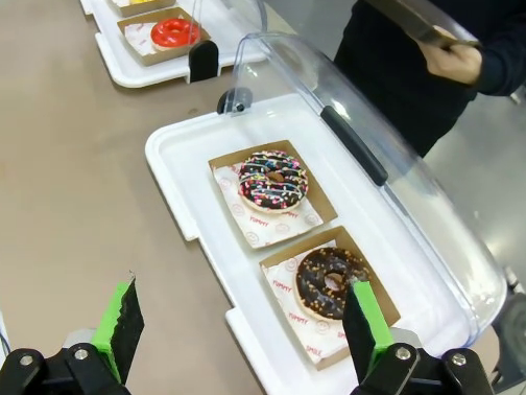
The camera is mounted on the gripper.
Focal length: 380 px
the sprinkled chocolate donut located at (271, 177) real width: 3.6 inches
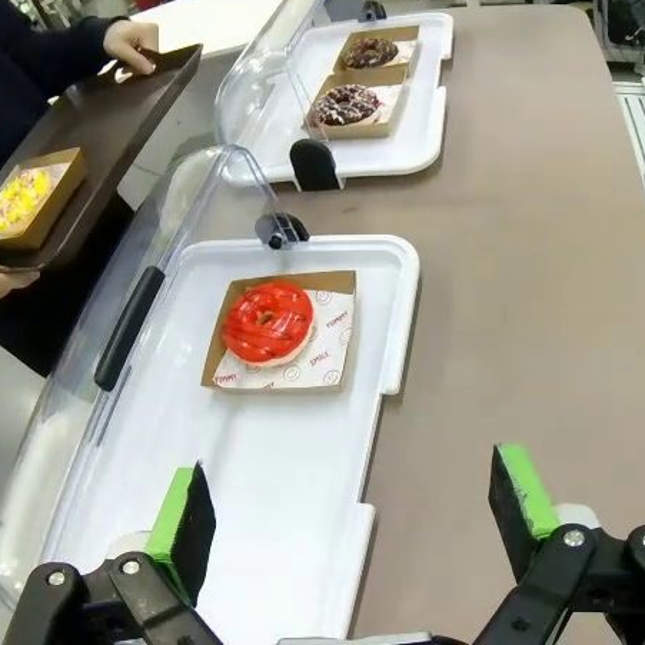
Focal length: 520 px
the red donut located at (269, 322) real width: 3.4 inches
